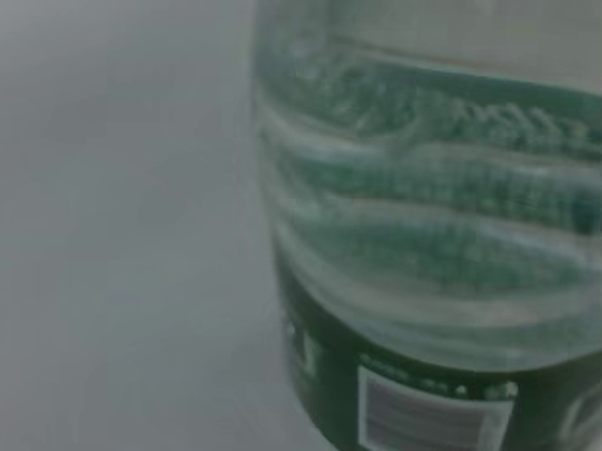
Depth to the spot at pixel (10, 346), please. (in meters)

Close to 0.238 m.

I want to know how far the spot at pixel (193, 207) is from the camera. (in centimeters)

Roughly 25.4 cm from the viewpoint.

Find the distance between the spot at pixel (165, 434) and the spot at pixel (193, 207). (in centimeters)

About 5.3 cm.

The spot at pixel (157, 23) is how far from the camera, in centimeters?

28.2 cm from the camera.

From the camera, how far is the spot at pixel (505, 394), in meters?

Maybe 0.151 m.

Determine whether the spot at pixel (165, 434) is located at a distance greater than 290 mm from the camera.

No

